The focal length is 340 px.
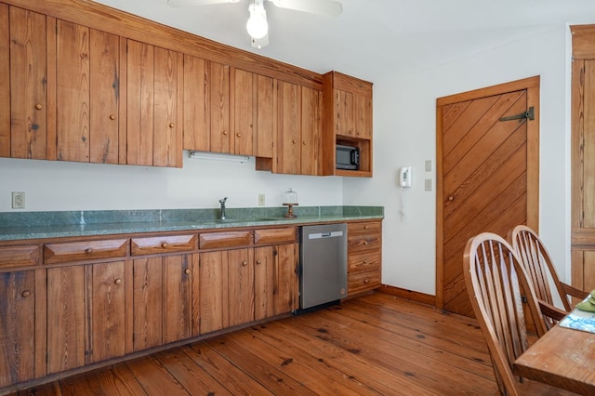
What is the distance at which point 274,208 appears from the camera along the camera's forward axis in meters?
3.71

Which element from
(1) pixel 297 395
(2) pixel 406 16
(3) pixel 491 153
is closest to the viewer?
(1) pixel 297 395

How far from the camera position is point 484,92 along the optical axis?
3.08 meters

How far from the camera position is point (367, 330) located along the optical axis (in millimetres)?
2832

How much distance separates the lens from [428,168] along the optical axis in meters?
3.52

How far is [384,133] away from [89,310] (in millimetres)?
3292

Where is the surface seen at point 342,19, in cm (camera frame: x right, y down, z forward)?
(34, -135, 254)

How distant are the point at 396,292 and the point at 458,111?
79.6 inches

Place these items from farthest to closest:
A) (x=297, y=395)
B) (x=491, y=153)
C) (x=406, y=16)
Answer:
1. (x=491, y=153)
2. (x=406, y=16)
3. (x=297, y=395)

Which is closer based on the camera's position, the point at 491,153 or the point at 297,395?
the point at 297,395

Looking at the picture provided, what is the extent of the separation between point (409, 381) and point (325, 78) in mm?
2972

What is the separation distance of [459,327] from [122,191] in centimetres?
304

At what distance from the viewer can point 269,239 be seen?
9.60 feet

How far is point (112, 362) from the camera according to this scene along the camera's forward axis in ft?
7.23

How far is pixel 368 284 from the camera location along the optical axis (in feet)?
12.4

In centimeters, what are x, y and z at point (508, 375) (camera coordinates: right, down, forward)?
(55, 46, 87)

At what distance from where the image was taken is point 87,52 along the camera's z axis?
91.2 inches

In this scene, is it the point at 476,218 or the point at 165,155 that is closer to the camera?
the point at 165,155

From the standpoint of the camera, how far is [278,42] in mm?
2916

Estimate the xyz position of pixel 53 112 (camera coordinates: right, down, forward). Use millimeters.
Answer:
(-1592, -561, 2203)

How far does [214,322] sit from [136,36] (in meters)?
2.23

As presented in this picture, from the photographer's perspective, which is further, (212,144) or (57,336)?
(212,144)

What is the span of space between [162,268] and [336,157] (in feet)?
7.10
